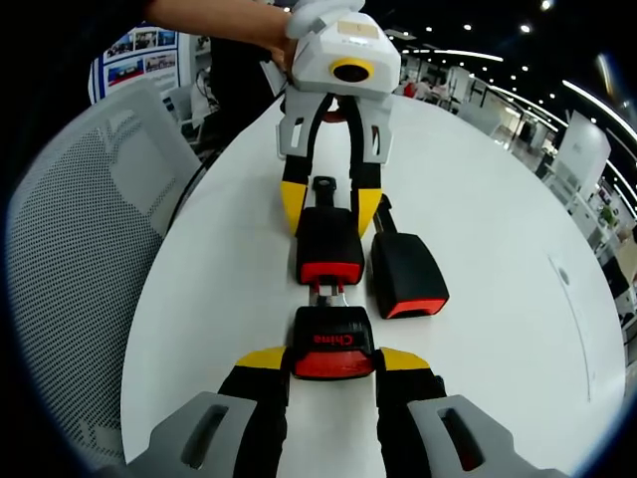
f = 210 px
> How far is point (344, 266) to point (304, 159)? Measure in metres.
roughly 0.089 meters
> In three-dimensional space, how far apart are point (375, 71) and point (475, 229)? Measure in metres.
roughly 0.236 meters
> How far back from the lens is point (245, 270)? Measure in metres.
roughly 0.172 meters
> Tell me the distance from the camera to point (360, 243). Measure in metres.
roughly 0.164 meters
> Depth of point (375, 71) from the viewer? Measure in metres.
roughly 0.106 meters
